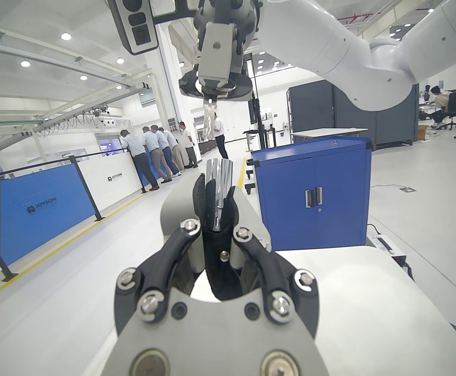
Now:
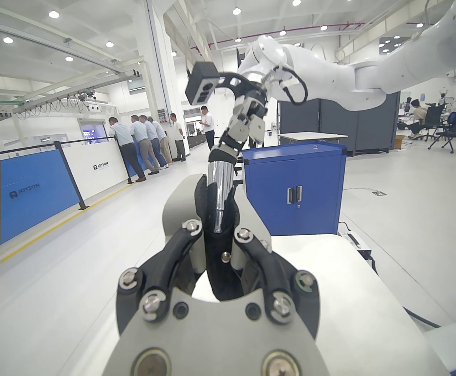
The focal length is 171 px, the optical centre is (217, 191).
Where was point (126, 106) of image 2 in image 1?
[139, 119]
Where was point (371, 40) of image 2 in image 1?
[381, 30]
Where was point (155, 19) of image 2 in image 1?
[160, 32]
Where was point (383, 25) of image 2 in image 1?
[392, 14]
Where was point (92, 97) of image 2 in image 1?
[106, 111]
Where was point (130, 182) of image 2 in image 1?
[144, 191]
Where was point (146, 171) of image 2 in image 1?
[159, 179]
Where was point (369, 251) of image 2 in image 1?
[404, 257]
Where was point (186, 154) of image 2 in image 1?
[198, 161]
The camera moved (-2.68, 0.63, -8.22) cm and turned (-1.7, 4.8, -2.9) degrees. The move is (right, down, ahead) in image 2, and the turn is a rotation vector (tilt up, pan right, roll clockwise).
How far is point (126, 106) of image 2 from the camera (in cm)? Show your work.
Match in image 1: (139, 119)
Lens distortion: small
Without the rotation = (139, 119) rotated by (1.7, -4.8, 2.9) degrees = (124, 105)
Disparity in x = 124 - 126 = -2 px, too small to triangulate
Depth ≈ 608.8 cm
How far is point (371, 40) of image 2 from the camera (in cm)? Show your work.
Match in image 1: (381, 30)
Lens distortion: too large to triangulate
Depth ≈ 485.8 cm
